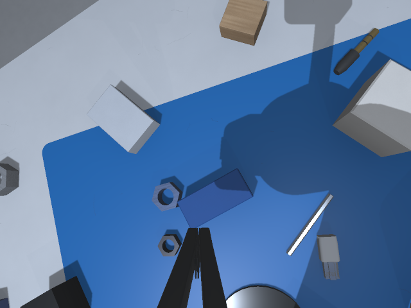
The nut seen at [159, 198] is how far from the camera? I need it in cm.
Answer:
27.5 centimeters
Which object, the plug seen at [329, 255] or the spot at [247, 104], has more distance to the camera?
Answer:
The spot at [247, 104]
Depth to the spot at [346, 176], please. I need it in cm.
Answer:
25.4 centimeters
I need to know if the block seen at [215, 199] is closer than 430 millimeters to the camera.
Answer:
Yes
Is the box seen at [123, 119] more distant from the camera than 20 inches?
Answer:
No
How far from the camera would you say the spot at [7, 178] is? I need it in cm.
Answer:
30.0 centimeters
